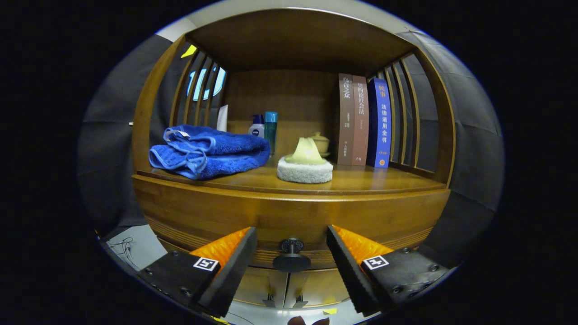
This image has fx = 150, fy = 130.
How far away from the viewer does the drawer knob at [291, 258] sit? 0.10 m
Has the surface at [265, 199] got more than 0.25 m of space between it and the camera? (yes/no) no
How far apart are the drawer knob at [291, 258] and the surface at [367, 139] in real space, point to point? 0.32 m
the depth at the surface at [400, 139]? 0.29 m
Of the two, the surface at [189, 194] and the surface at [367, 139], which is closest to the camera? the surface at [189, 194]
